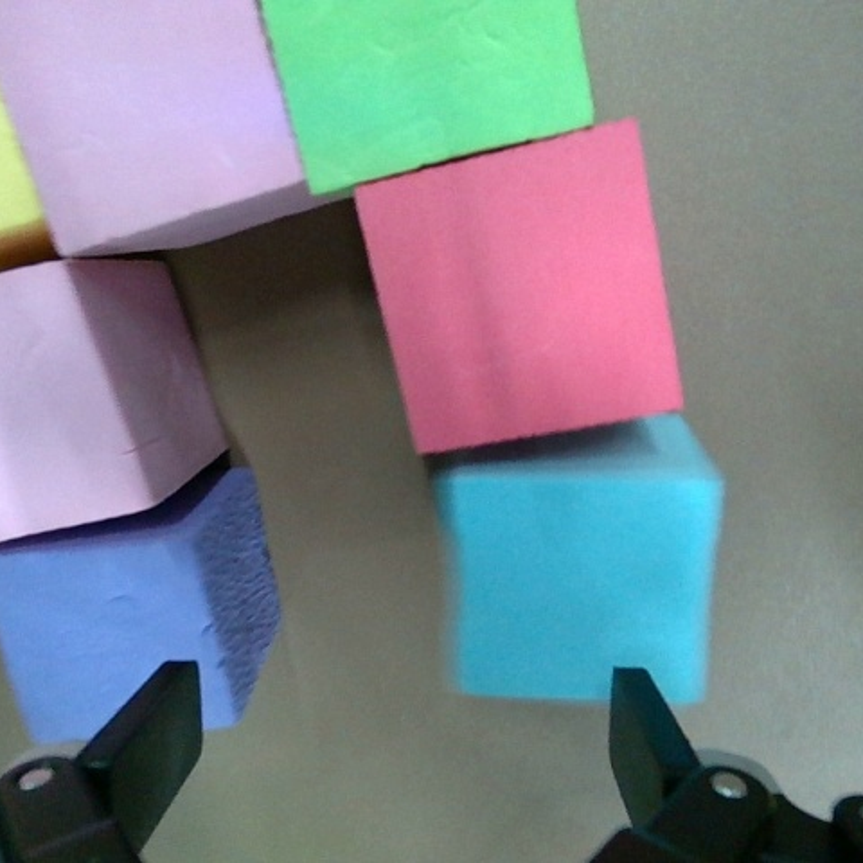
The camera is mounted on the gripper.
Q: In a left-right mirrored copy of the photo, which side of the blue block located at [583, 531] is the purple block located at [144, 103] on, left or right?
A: Right
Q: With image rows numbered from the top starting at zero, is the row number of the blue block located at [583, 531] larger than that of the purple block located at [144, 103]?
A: Yes
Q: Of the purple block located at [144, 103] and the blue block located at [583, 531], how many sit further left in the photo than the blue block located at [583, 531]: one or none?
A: One
